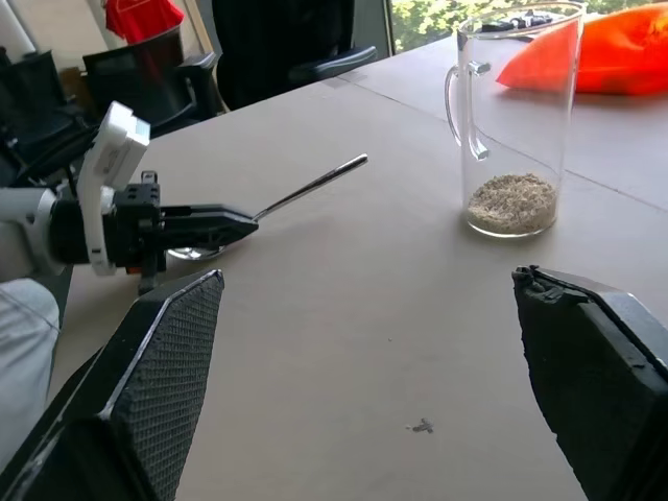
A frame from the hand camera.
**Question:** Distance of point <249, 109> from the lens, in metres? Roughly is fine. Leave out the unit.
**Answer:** 0.65

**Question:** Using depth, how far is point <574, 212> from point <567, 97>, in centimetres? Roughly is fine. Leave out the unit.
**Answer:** 8

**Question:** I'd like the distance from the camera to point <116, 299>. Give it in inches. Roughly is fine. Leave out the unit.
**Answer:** 12

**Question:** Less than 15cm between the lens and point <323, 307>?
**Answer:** Nope.

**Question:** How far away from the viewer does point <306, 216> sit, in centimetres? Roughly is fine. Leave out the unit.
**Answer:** 35

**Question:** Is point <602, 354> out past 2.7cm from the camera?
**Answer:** Yep.

